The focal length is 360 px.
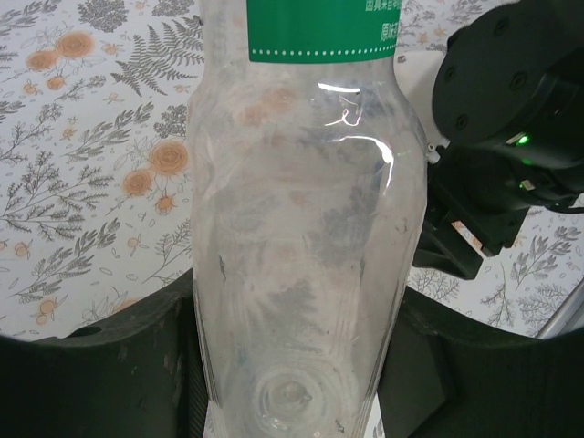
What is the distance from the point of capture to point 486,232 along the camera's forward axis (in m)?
0.245

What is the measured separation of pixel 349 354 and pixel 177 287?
2.04 inches

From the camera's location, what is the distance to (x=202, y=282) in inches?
3.58

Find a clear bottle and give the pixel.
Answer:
[301,255]

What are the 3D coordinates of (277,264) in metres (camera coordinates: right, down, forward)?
(-0.002, 0.010, 0.078)

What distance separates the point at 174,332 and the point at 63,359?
39mm

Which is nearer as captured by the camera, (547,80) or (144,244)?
(547,80)

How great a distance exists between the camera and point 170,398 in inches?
3.32

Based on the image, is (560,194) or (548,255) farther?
(548,255)

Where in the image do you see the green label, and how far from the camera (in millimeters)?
(310, 27), 59 millimeters

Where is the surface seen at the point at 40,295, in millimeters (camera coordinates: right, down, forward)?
(-224, 68, 319)

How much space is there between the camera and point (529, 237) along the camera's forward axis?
1.281ft

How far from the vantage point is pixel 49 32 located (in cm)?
42.5

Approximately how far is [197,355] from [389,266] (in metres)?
0.060

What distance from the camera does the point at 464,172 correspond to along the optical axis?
0.238 meters

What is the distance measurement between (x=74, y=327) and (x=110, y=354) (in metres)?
0.308

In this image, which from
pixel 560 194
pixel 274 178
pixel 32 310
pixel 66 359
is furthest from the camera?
pixel 32 310

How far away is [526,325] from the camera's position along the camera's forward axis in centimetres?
35.4

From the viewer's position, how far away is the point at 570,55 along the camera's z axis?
12.0 centimetres
